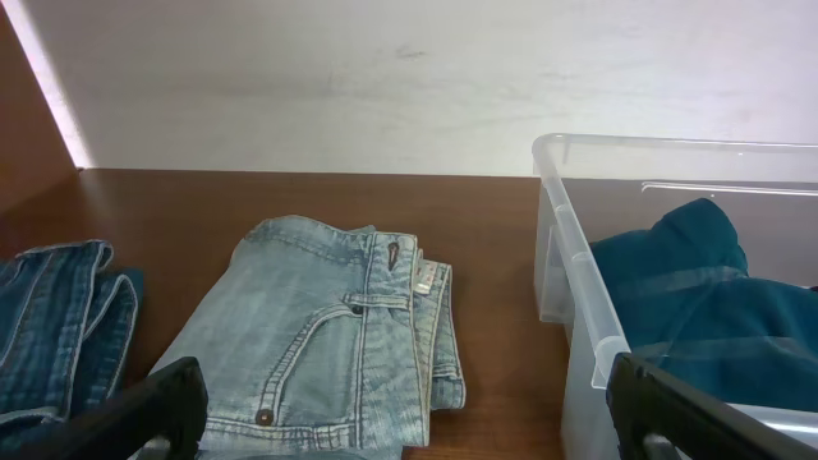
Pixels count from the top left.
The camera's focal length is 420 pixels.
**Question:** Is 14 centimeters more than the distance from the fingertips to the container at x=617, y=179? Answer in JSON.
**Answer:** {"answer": false}

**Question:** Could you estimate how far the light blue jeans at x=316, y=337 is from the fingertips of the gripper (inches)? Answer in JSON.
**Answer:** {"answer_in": 8.5}

